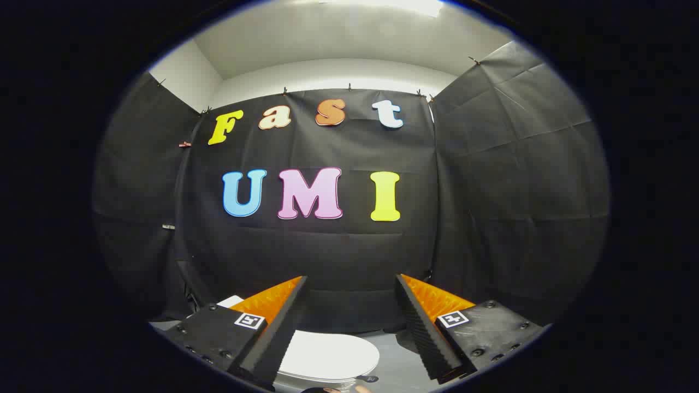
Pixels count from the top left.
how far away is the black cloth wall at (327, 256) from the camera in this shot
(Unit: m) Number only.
0.914

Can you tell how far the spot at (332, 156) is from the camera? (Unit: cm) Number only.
101.6

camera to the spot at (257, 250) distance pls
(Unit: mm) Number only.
907

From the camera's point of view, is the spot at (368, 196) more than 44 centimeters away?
yes

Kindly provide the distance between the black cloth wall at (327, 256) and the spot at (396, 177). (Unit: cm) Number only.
63.4

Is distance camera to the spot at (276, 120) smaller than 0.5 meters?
no

